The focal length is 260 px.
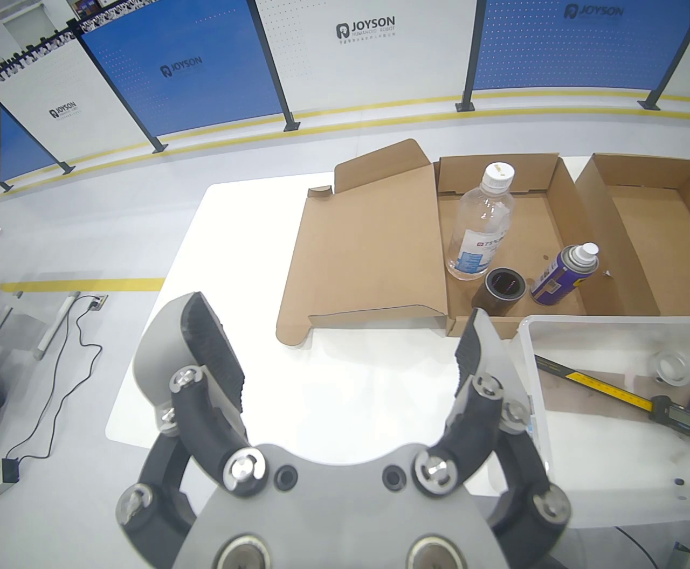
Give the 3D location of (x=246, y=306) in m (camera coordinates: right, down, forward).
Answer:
(-0.171, 0.019, 0.470)

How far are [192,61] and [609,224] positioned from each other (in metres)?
2.84

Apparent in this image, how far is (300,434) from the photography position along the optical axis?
35.5 cm

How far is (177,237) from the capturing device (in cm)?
180.7

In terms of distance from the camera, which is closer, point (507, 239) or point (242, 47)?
point (507, 239)

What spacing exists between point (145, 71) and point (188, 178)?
3.091 feet

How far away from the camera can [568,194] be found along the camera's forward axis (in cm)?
40.7

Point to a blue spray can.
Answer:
[564, 271]

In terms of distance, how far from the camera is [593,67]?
1620 millimetres

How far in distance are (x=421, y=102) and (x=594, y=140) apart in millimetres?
1286

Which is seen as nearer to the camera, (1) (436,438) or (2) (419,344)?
(1) (436,438)

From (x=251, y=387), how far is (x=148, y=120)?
10.629 ft

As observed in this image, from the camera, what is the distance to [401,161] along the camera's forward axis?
1.572 feet

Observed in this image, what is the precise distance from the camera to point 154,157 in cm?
252.2

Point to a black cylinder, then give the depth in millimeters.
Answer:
(504, 289), 348 millimeters

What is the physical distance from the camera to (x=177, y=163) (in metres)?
2.35

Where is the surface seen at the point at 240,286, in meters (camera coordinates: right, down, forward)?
(-0.193, -0.018, 0.494)

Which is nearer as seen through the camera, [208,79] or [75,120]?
[208,79]

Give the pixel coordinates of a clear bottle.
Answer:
(479,231)

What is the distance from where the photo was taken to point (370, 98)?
82.29 inches
